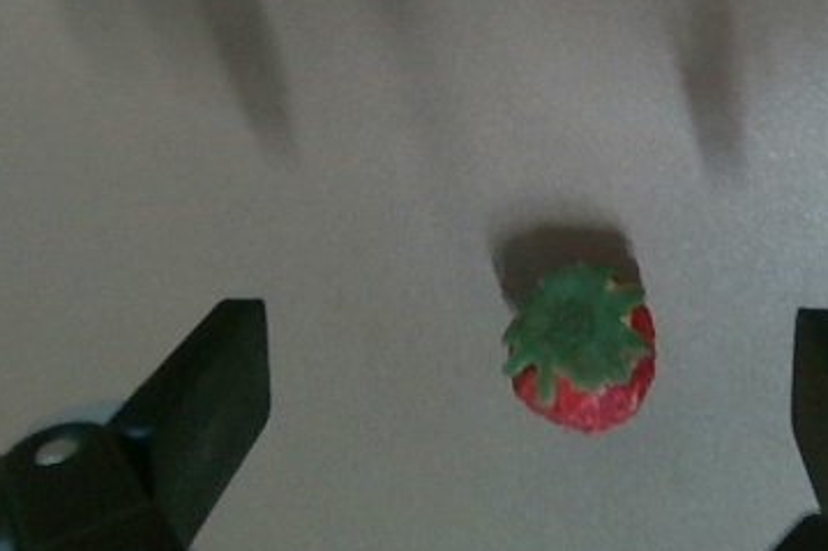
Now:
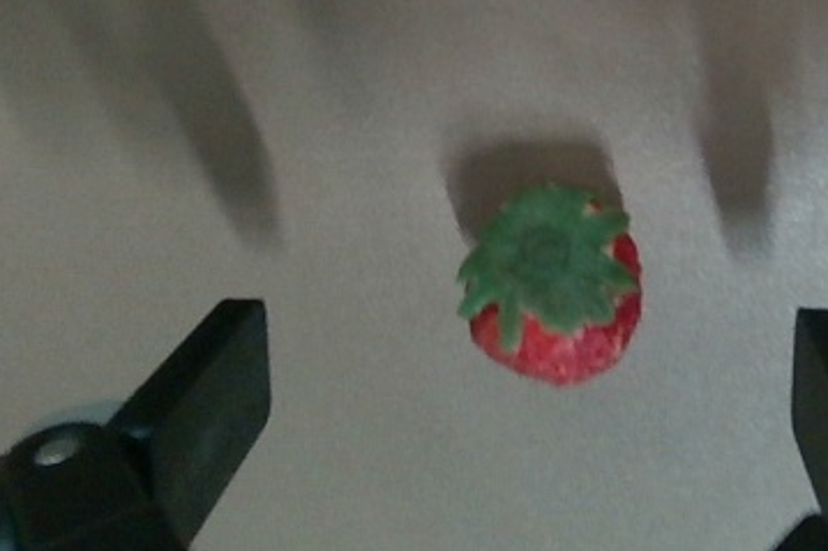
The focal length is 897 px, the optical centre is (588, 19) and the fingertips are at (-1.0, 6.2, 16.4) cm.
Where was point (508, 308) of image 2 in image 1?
[544, 368]
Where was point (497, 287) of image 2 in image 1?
[534, 351]
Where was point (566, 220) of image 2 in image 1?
[591, 294]
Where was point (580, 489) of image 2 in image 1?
[607, 523]
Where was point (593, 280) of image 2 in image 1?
[614, 346]
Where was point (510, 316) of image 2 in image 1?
[546, 376]
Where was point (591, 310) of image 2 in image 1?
[612, 371]
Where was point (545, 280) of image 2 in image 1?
[574, 345]
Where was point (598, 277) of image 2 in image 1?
[618, 344]
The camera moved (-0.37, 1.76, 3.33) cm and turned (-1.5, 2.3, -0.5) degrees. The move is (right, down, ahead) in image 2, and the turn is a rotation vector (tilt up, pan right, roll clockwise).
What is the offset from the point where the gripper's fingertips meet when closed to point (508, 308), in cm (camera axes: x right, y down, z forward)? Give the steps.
Same point in image 1: (544, 368)
Lens distortion: small
Corrected for the turn = (544, 368) rotated by (1.5, -2.3, 0.5) degrees = (505, 342)
Disparity in y = 342 - 308 = 34 px
Pixels from centre = 342 - 19 = 323 px
Depth = (focal length × move down - pixels from centre × move ahead) / disparity = (897 × 1.76 - 323 × 3.33) / 34 = (1578.72 - 1075.59) / 34 = 503.13 / 34 = 14.8 cm
Right of the camera = (x - centre x) × depth / focal length = (508 - 588) × 14.8 / 897 = -1.3 cm
Down from the camera = (y - centre y) × depth / focal length = (308 - 19) × 14.8 / 897 = 4.8 cm
From the fingertips = (right, down, depth) - fingertips = (-1.3, 4.8, 14.8) - (-1.0, 6.2, 16.4) = (-0.3, -1.4, -1.6) cm
Between the fingers? maybe
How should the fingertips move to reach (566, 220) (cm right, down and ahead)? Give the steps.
Same point in image 1: (591, 294)
Lens distortion: small
Corrected for the turn = (591, 294) rotated by (1.5, -2.3, 0.5) degrees = (553, 269)
Disparity in y = 269 - 220 = 49 px
Pixels from centre = 269 - 19 = 250 px
Depth = (focal length × move down - pixels from centre × move ahead) / disparity = (897 × 1.76 - 250 × 3.33) / 49 = (1578.72 - 832.5) / 49 = 746.22 / 49 = 15.2 cm
Right of the camera = (x - centre x) × depth / focal length = (566 - 588) × 15.2 / 897 = -0.4 cm
Down from the camera = (y - centre y) × depth / focal length = (220 - 19) × 15.2 / 897 = 3.4 cm
From the fingertips = (right, down, depth) - fingertips = (-0.4, 3.4, 15.2) - (-1.0, 6.2, 16.4) = (0.6, -2.8, -1.2) cm
Between the fingers? no
